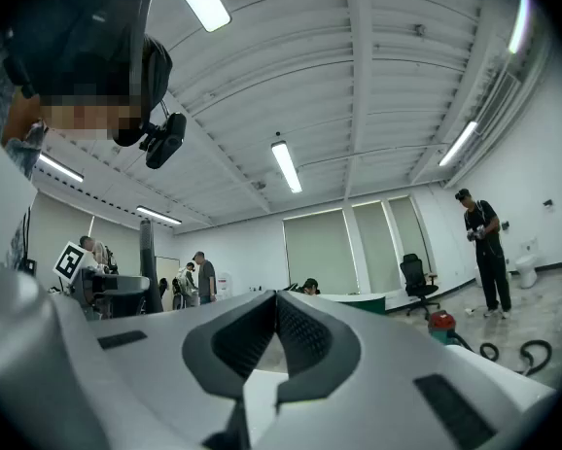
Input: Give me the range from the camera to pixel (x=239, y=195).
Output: I'd estimate 311.2 cm.
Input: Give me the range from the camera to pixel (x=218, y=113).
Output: I'd estimate 137.3 cm.
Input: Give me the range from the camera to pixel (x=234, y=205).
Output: I'd estimate 349.6 cm.
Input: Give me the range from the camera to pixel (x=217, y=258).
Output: I'd estimate 392.5 cm.
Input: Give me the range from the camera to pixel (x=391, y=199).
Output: I'd estimate 315.5 cm.
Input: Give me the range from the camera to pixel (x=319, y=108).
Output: I'd estimate 147.5 cm.
